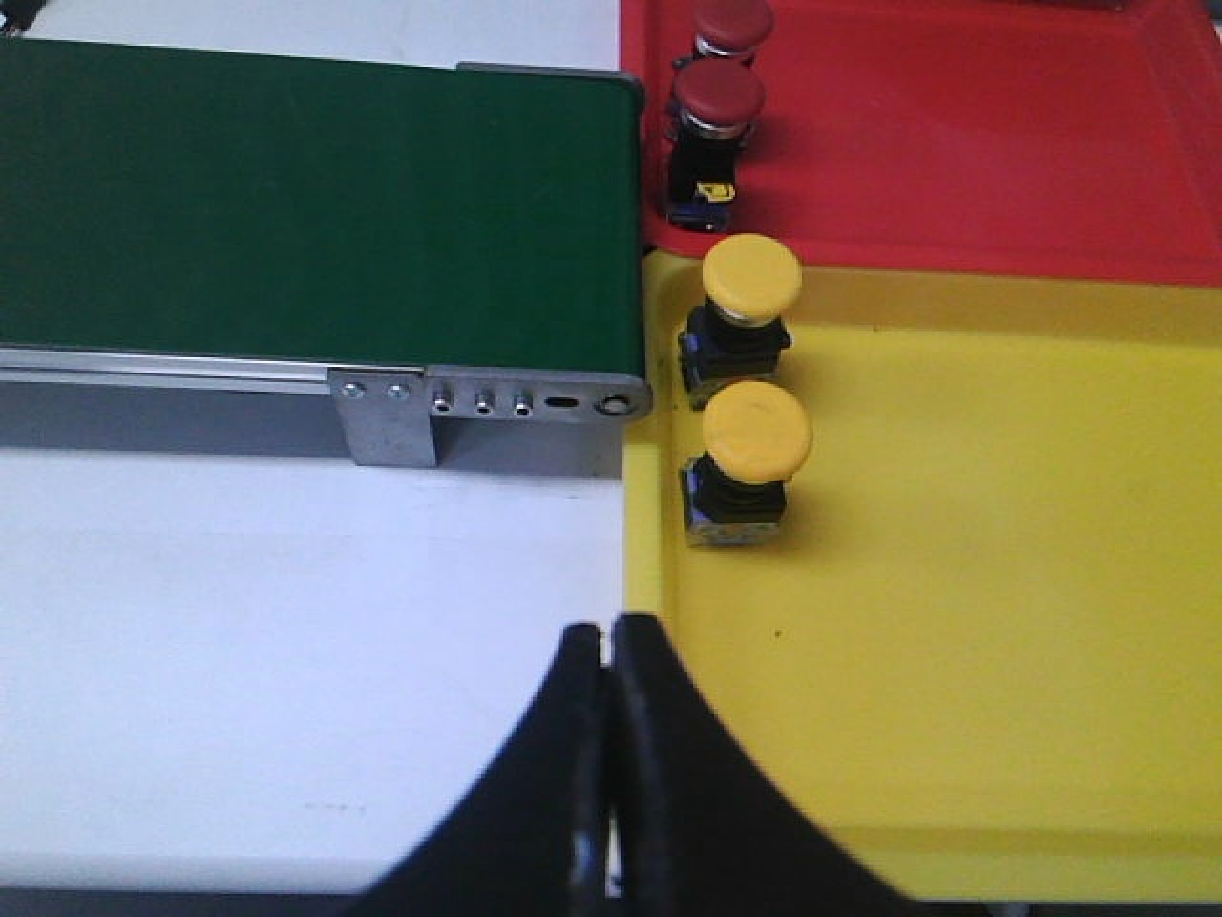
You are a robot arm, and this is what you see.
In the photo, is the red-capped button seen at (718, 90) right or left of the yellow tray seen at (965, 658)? left
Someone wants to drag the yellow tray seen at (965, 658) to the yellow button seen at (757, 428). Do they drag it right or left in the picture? left
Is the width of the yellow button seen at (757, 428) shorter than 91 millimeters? yes
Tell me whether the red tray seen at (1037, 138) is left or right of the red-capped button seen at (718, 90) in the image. right
